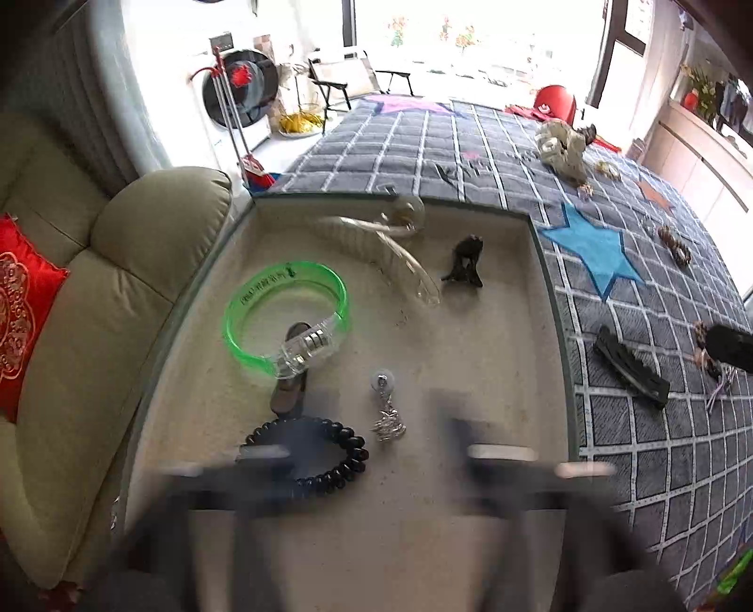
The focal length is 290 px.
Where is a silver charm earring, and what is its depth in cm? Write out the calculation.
Location: (388, 428)
Endpoints: (375, 372), (391, 440)
Apparent span = √((391 - 375)² + (440 - 372)²) = 70 px
True span ≈ 3.5 cm
Distance from the camera = focal length · true span / apparent span = 290 · 3.5 / 70 = 14.5 cm
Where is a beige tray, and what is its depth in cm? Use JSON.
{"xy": [388, 543], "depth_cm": 10.7}
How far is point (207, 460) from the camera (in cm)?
12.4
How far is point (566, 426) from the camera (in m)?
0.11
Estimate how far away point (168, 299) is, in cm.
35.9
